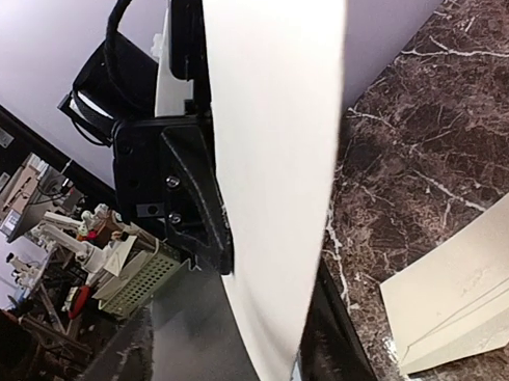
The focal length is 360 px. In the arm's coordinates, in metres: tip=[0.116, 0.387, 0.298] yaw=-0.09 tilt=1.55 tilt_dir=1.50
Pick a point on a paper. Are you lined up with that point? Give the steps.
Paper: at (457, 305)
Spot straight below the gripper: (264, 341)
Error right in the picture ≈ 0.021 m
Error up in the picture ≈ 0.110 m
Picture right, in the arm's axes = (cos(yaw), sin(yaw)) = (cos(-0.09), sin(-0.09)) = (0.996, -0.090)
Picture up, in the arm's axes = (-sin(yaw), cos(yaw)) = (0.090, 0.996)
Move = error right × picture right + error up × picture up = 0.021 × (0.996, -0.090) + 0.110 × (0.090, 0.996) = (0.031, 0.108) m
Target = tip + move = (0.116, 0.387) + (0.031, 0.108) = (0.147, 0.495) m
Length of the move = √(0.031² + 0.108²) = 0.112 m
Lined up (within 0.02 m)? 0.112 ≥ 0.02, so no
